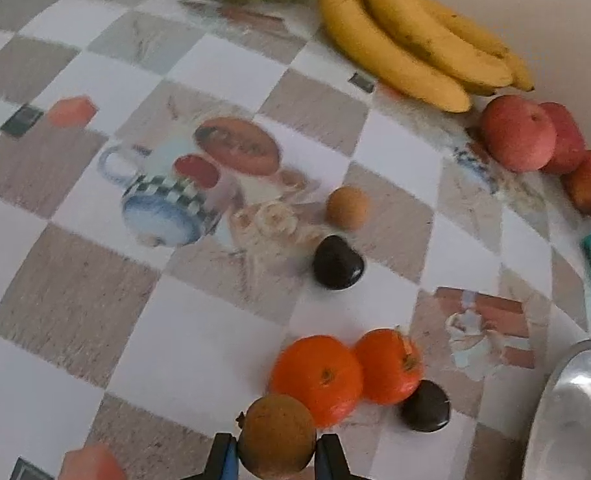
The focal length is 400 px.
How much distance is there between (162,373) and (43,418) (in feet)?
0.194

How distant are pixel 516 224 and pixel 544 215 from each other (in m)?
0.064

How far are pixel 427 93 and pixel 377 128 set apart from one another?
7.3 cm

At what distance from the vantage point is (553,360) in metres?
0.259

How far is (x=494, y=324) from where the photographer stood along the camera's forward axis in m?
0.247

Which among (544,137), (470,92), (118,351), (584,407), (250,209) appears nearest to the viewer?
(118,351)

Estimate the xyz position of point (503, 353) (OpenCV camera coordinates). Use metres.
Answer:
(0.145, 0.070, 0.240)

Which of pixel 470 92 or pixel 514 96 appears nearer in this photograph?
pixel 514 96

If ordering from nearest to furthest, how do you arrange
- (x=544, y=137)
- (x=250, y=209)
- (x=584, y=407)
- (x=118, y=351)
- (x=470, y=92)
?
(x=118, y=351) → (x=250, y=209) → (x=584, y=407) → (x=544, y=137) → (x=470, y=92)

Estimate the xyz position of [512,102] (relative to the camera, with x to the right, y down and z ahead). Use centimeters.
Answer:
(19.2, -13.5, 30.9)

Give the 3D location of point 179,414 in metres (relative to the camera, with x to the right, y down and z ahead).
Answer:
(-0.051, 0.075, 0.157)

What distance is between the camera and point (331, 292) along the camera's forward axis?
0.212 metres

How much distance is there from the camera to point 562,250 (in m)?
0.328

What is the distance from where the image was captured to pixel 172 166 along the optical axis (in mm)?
214

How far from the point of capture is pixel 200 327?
179 mm

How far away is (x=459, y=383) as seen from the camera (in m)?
0.216

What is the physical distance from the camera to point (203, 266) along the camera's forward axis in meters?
0.193

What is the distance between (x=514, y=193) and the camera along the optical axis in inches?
12.86

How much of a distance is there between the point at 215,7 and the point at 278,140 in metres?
0.165

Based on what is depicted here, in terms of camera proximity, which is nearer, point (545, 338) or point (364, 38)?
point (545, 338)

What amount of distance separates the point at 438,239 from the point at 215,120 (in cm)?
16.2

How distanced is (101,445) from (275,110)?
8.70 inches
